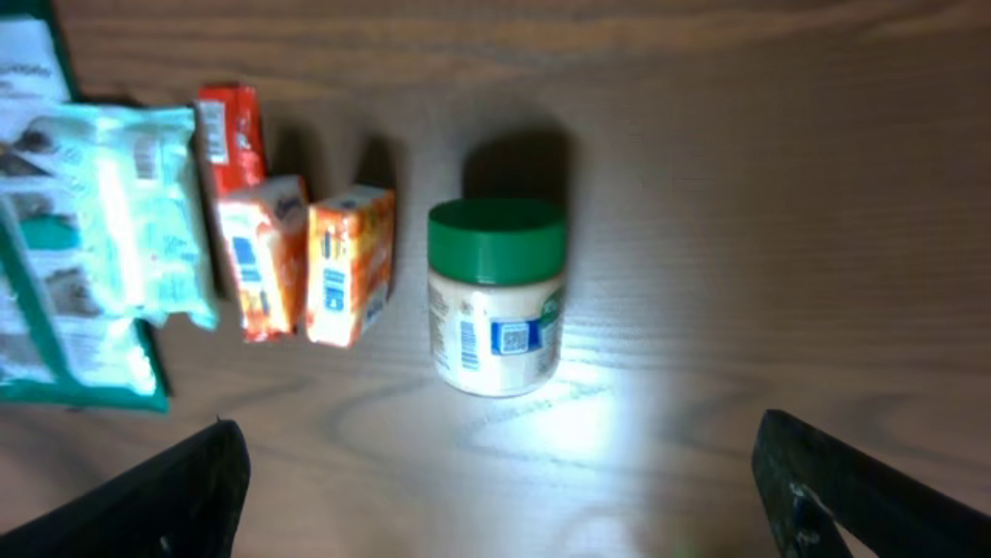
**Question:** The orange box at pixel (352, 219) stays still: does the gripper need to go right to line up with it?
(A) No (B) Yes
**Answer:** A

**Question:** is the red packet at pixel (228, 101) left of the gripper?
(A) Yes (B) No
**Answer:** A

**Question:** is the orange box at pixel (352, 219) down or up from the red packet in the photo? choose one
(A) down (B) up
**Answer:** A

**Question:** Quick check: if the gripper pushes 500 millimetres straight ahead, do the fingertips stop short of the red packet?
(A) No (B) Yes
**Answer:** A

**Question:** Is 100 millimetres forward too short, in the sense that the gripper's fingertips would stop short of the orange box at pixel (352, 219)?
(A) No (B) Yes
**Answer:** B

